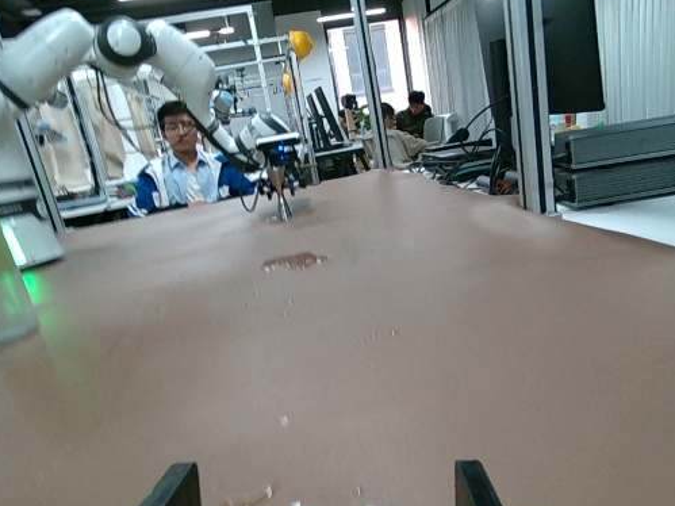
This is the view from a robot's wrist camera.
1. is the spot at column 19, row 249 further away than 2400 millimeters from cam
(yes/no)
No
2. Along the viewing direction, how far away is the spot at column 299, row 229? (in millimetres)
Approximately 1081 millimeters
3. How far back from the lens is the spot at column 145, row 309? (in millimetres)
Approximately 708 millimeters
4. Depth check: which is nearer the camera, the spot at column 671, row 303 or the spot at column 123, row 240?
The spot at column 671, row 303
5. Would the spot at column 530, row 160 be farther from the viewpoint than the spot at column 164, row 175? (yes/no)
No
